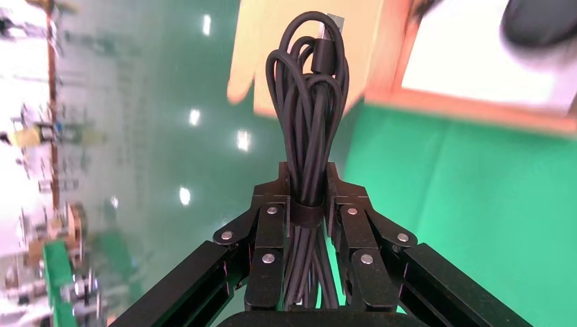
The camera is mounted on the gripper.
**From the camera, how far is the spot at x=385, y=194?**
14.0 inches

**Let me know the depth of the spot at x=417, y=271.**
3.8 inches

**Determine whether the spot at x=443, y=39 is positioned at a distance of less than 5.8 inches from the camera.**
No

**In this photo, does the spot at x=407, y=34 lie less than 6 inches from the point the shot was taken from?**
No

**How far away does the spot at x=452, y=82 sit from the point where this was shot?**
11.6 inches

